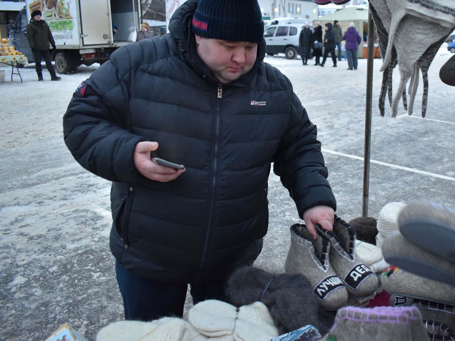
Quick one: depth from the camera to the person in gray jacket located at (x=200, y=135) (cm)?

about 185.6 centimetres

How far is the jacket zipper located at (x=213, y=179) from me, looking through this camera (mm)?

about 1868 millimetres

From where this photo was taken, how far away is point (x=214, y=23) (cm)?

about 177.1 centimetres

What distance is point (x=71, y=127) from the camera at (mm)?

about 1817 millimetres

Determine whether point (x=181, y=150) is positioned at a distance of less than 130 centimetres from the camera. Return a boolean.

false

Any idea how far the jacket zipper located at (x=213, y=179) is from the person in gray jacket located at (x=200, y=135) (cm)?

about 14.7 centimetres

